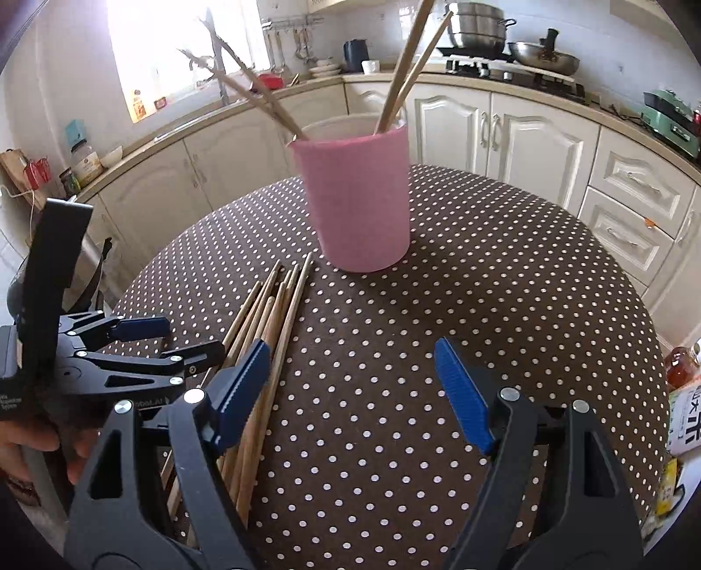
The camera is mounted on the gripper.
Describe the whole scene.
A pink cup holding a few thin sticks stands on a dark table covered in white dots, with more sticks lying in a bundle beside it. Black grippers with blue pads reach in from the bottom and the left, and a hand is partly visible at the left edge. Behind the table are pale cabinets, a bright window, and a counter with pots on a stove.
In this picture, how far from the camera is the pink cup near <359, 201>? [cm] A rough figure will do.
18 cm.
Range to pixel <549, 183>? [cm] A rough figure will do.
73 cm.
Between pixel <250, 274> and pixel <423, 176>, which is at greater depth?
Pixel <423, 176>.
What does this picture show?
Black grippers with blue pads are at a dotted table where a bundle of thin sticks lies next to a pink cup with more sticks in it.
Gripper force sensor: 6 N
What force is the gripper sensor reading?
6 N
Work out which of the polka-dot table near <481, 285> and pixel <300, 410> is closer to the camera.
Pixel <300, 410>.
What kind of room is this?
A kitchen
